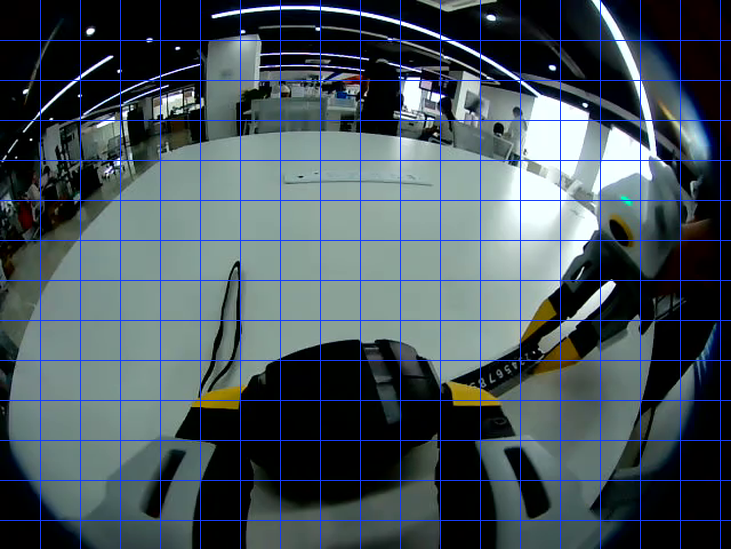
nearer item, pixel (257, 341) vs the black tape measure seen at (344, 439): The black tape measure seen at (344, 439).
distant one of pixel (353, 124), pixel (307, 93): Pixel (307, 93).
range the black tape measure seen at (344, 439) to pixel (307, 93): 237 inches.
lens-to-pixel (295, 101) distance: 48 inches.
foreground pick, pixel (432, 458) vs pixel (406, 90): Pixel (432, 458).
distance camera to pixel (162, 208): 12 inches.
